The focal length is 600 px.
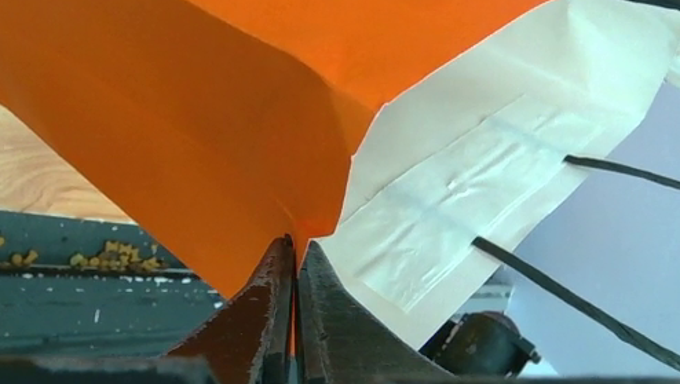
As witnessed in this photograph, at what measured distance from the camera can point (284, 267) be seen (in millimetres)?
121

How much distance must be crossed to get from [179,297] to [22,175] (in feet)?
0.51

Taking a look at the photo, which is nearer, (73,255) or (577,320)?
(73,255)

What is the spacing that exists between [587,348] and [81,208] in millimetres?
743

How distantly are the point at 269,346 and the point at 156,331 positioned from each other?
14.88 inches

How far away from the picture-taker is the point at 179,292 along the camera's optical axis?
17.26 inches

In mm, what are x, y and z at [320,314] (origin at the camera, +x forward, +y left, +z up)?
(95, 3, -19)

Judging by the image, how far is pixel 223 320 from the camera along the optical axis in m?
0.09

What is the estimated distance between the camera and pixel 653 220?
0.82 meters

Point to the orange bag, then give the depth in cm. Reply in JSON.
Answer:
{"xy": [229, 28], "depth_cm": 11.1}

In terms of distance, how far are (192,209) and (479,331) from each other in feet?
1.57

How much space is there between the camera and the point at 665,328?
80.2cm

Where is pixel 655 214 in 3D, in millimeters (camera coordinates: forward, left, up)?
(824, -422, -29)

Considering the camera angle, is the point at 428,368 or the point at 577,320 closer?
the point at 428,368

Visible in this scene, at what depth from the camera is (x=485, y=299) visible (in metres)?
0.87

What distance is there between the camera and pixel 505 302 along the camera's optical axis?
93.0 cm

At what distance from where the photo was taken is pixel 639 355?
81.9cm
